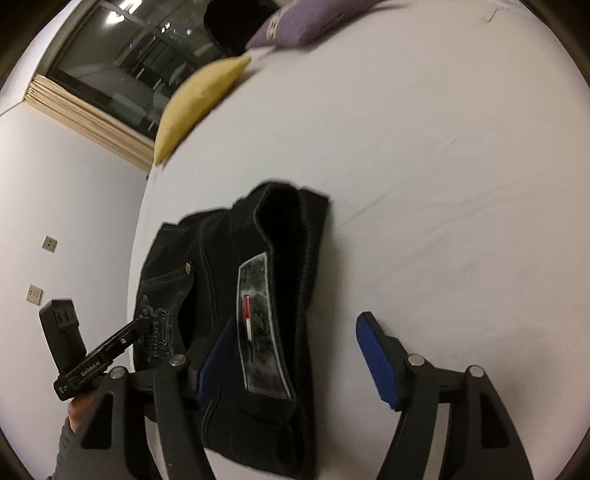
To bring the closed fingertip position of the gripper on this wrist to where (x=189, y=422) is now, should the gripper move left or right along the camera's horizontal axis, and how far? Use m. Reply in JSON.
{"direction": "left", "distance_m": 0.031}

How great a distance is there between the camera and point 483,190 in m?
0.110

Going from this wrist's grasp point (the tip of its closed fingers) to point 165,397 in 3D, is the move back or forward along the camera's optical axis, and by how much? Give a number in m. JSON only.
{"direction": "back", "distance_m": 0.076}

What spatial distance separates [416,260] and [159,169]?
0.802m

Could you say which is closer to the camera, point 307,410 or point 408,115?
point 307,410

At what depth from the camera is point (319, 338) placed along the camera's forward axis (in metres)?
0.146

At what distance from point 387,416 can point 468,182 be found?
0.532ft

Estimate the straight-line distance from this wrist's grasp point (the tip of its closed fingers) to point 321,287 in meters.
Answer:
0.038

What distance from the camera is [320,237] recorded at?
0.165 m

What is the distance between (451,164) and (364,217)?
0.269 ft

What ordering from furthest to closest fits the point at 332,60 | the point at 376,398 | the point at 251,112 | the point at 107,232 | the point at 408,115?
the point at 107,232
the point at 251,112
the point at 332,60
the point at 408,115
the point at 376,398

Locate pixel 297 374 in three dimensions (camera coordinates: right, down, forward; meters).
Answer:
(0.002, 0.071, 0.120)

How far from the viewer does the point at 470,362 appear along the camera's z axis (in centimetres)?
8.6

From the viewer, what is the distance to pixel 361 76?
0.740 feet

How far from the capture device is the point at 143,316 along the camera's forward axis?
226mm

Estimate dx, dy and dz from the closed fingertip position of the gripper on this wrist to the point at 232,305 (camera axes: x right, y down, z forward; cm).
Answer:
(-4.6, 0.1, 3.2)

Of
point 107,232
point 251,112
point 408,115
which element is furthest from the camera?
point 107,232

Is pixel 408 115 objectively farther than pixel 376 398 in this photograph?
Yes

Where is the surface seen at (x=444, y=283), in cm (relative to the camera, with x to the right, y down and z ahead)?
(8.9, 1.7, 11.2)

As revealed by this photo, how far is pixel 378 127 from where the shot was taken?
7.10 inches

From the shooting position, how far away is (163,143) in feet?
1.818

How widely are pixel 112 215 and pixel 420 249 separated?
1885 millimetres

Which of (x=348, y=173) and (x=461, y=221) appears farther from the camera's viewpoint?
(x=348, y=173)

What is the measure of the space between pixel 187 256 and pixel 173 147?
22.55 inches

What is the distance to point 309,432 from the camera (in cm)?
11.3

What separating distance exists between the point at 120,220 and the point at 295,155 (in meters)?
1.739

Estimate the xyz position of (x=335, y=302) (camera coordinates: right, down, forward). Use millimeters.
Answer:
(29, 33, 150)
